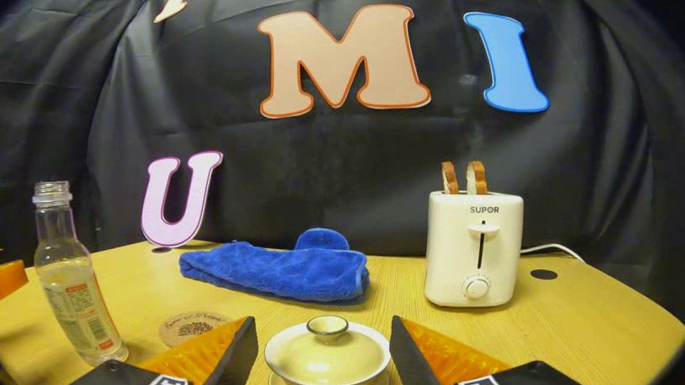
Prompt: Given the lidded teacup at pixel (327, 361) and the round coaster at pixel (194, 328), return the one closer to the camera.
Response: the lidded teacup

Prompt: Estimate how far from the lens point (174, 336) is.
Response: 222 mm

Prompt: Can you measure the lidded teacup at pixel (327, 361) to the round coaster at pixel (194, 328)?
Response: 212 mm

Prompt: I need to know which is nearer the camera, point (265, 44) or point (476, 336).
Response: point (476, 336)

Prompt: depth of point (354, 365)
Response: 137 mm

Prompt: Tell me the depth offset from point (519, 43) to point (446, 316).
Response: -153 mm

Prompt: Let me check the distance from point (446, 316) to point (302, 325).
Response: 217 mm

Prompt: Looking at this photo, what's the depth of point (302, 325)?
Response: 193 mm

